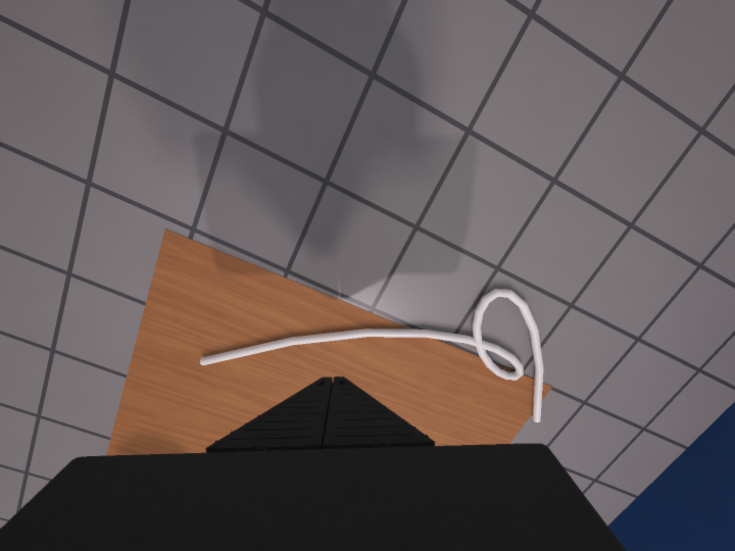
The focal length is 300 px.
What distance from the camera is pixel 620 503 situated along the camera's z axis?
9.30 inches

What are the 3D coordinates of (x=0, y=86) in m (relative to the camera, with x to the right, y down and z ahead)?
(-0.169, -0.087, 0.139)

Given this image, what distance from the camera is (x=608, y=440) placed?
0.216 m

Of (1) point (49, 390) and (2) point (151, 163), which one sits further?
(1) point (49, 390)

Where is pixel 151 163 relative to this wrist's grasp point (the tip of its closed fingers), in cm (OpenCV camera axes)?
(-9.2, -10.4, 1.5)

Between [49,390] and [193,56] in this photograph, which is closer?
[193,56]

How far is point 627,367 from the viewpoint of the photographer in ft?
0.648

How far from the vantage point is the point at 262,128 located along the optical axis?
0.485ft

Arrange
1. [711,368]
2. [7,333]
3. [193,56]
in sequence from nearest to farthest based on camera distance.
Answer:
[193,56]
[7,333]
[711,368]

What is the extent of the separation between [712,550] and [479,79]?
519 millimetres

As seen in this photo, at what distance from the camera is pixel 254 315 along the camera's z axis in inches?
6.99

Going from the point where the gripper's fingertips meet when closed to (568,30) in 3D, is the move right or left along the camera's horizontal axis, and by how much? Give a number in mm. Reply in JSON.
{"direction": "right", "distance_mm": 107}

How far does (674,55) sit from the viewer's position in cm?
14.4

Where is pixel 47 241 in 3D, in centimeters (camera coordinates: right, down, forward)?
(-17.0, -1.8, 16.2)

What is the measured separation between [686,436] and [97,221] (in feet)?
1.314

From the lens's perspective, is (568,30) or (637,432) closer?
(568,30)

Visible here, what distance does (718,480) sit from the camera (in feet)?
1.095

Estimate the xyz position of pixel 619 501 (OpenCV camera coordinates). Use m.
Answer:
(0.195, 0.176, 0.236)

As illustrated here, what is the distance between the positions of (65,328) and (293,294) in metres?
0.135

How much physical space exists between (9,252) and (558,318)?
312mm

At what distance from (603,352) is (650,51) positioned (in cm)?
16.3

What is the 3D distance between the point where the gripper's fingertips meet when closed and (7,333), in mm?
200

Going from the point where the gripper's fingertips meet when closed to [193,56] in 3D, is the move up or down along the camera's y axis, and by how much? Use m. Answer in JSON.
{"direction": "up", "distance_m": 0.148}

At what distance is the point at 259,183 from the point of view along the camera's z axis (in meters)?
0.156

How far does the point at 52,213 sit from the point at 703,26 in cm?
33.0

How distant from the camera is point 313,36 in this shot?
0.137 m

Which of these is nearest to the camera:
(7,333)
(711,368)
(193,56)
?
(193,56)
